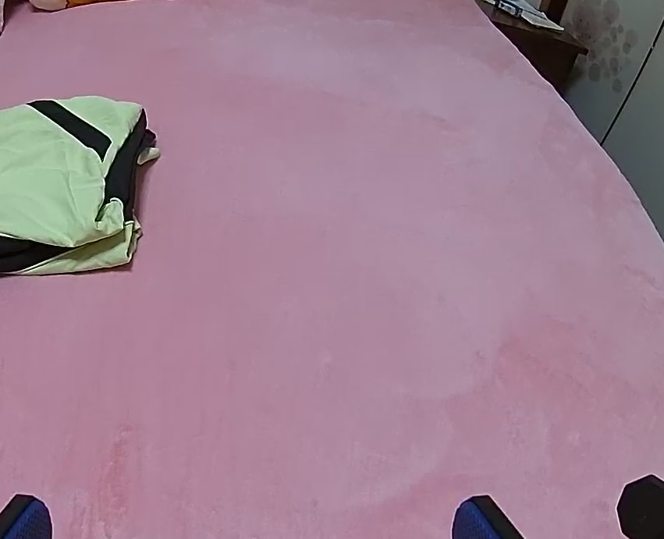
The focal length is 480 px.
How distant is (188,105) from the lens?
0.731 metres

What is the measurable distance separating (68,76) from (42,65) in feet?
0.337

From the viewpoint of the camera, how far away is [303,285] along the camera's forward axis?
522mm

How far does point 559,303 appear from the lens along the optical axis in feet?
1.925

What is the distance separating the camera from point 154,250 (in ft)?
1.709

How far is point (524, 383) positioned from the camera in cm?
49.1

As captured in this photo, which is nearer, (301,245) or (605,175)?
(301,245)

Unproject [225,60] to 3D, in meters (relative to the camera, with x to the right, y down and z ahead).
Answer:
(-0.186, -0.412, 0.854)

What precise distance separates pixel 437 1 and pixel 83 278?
1.356m

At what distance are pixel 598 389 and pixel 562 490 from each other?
150 mm

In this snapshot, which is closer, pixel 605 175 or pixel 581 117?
pixel 605 175

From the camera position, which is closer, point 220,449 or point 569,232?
point 220,449

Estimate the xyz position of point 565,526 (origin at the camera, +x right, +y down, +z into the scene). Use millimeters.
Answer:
(245, 235, 387)

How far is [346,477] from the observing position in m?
0.387

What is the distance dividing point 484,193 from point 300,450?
0.488 metres

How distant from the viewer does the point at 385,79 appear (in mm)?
893

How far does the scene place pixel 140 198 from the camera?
0.573m

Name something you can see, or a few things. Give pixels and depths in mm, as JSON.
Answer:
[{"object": "pink bed", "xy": [326, 272], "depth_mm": 539}]
